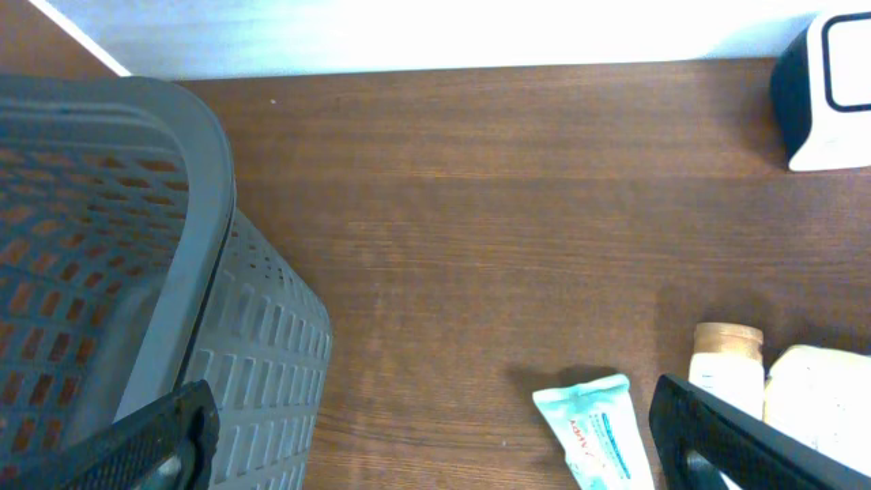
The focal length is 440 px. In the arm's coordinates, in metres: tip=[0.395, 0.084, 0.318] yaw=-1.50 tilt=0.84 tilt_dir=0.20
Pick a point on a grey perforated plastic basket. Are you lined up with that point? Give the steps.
Grey perforated plastic basket: at (185, 305)
Spot straight below the gripper: (487, 414)
Offset right in the picture ≈ -0.103 m
Offset up in the picture ≈ 0.034 m
Picture right, in the arm's axes = (cos(yaw), sin(yaw)) = (cos(-1.50), sin(-1.50)) = (0.071, -0.997)
Picture up, in the arm's axes = (-sin(yaw), cos(yaw)) = (0.997, 0.071)
Move = offset right * picture right + offset up * picture up = -0.103 * (0.071, -0.997) + 0.034 * (0.997, 0.071) = (0.027, 0.105) m
New position = tip + move = (0.395, 0.084) + (0.027, 0.105) = (0.422, 0.189) m
Distance to move = sqrt(0.027^2 + 0.105^2) = 0.108 m
Lined up (within 0.02 m)? 0.108 >= 0.02, so no
